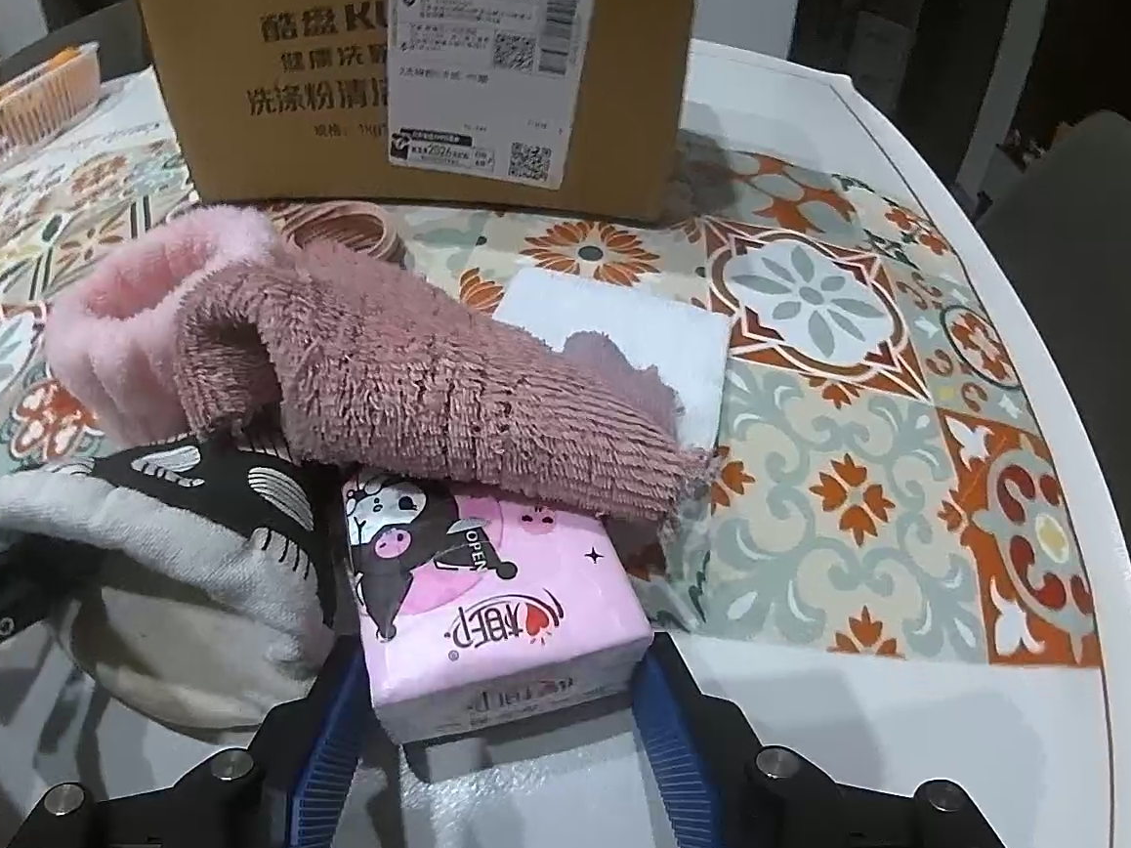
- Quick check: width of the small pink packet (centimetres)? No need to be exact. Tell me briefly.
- Roughly 5 centimetres.
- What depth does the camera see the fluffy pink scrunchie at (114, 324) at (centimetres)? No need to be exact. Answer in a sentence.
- The depth is 13 centimetres.
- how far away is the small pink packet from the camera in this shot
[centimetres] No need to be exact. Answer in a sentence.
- I'd say 11 centimetres.
